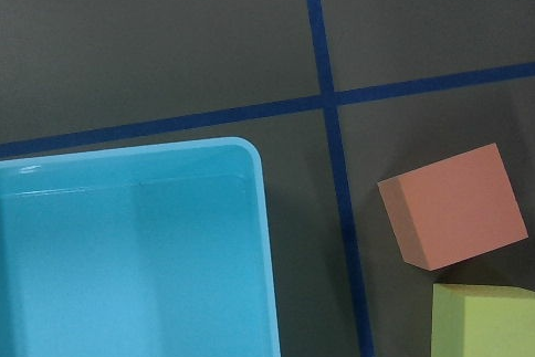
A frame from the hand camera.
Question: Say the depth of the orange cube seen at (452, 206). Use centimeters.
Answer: 31.4 centimeters.

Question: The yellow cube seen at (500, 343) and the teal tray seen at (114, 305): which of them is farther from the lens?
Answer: The teal tray.

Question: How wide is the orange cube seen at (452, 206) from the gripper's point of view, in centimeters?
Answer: 7.8 centimeters.

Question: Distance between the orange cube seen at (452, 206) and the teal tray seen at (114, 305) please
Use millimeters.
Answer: 242 millimeters.

